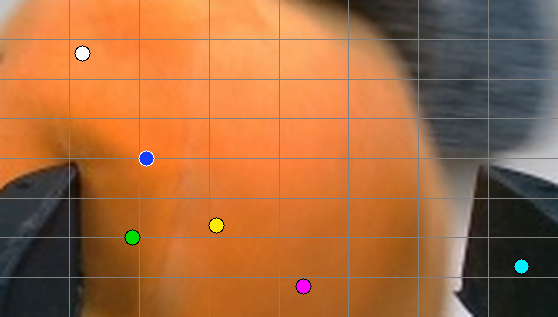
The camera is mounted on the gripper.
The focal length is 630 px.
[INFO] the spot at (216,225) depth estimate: 8.9 centimeters
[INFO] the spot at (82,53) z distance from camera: 9.1 centimeters
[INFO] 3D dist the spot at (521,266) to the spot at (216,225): 4.3 centimeters
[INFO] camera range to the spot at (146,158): 8.7 centimeters
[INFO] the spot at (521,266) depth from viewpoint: 9.0 centimeters
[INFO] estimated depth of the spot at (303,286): 9.3 centimeters
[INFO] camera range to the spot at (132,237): 8.6 centimeters
